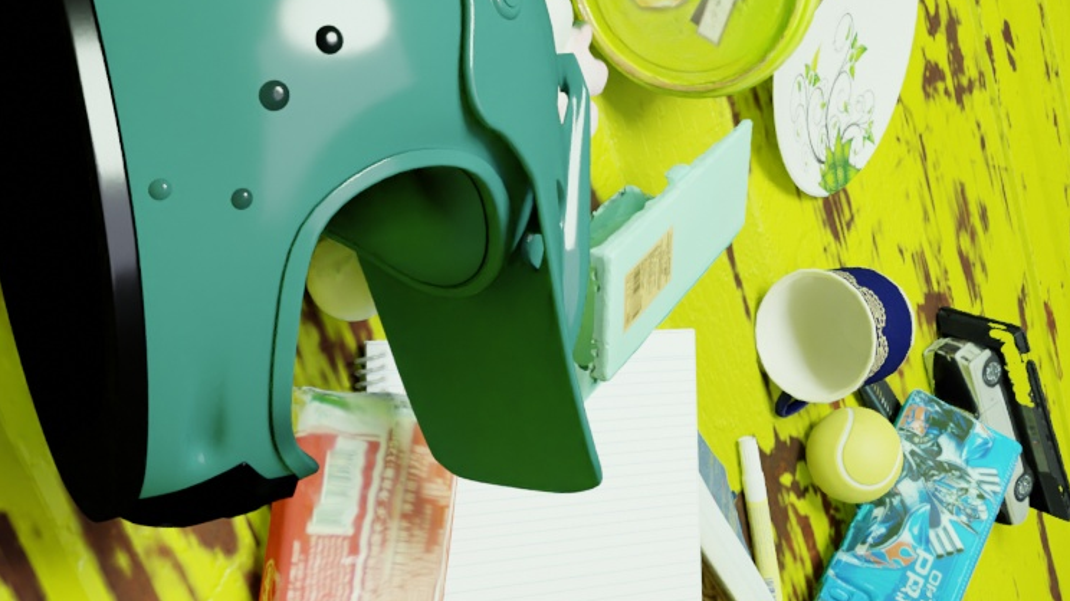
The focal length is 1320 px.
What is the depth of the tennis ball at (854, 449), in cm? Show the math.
Opposite edges: (805, 456), (903, 456)
Actual span ≈ 6.7 cm
Apparent span = 903 − 805 = 98 px
Depth = focal length × actual span ÷ apparent span = 1320 × 6.7 ÷ 98 = 90.2 cm
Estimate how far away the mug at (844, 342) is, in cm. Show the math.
Opposite edges: (754, 334), (914, 334)
Actual span ≈ 10.7 cm
Apparent span = 914 − 754 = 160 px
Depth = focal length × actual span ÷ apparent span = 1320 × 10.7 ÷ 160 = 88.3 cm
